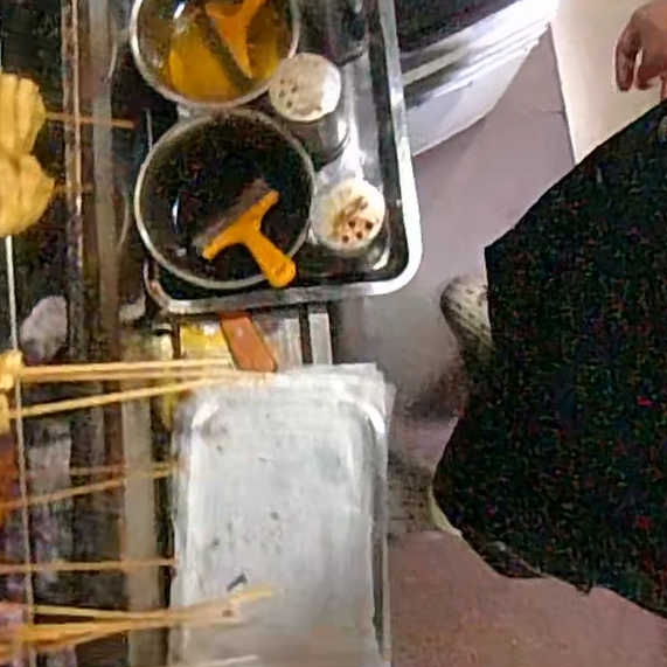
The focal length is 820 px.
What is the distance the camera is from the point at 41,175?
1.935 ft

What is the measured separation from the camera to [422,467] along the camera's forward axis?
59.97 inches

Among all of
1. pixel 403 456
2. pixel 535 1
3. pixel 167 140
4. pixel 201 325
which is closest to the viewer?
pixel 167 140

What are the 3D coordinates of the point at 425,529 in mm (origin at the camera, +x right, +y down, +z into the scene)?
(164, 341, 1525)

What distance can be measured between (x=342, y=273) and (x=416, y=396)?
2.413 feet

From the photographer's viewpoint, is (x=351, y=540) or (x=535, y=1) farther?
(x=535, y=1)

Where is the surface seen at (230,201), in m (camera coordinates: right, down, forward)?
(-0.100, -0.129, 0.786)

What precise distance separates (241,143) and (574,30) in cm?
129.5

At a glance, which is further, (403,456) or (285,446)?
(403,456)

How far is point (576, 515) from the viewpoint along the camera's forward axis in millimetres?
736

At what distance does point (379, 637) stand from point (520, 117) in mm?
1176

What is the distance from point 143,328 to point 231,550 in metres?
0.23

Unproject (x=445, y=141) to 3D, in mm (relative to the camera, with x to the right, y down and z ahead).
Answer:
(228, -388, 1628)

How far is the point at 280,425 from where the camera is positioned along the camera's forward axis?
786 mm

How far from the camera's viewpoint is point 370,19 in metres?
0.82

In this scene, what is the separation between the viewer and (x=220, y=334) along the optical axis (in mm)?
820

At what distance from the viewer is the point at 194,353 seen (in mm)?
825

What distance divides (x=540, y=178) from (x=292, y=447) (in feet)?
3.54

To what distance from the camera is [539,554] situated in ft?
2.49

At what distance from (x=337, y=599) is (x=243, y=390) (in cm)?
20.3

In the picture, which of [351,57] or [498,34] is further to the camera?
[498,34]

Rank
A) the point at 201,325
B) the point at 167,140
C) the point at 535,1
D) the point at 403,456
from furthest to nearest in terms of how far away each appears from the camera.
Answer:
the point at 403,456, the point at 535,1, the point at 201,325, the point at 167,140

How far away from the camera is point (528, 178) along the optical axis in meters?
1.66
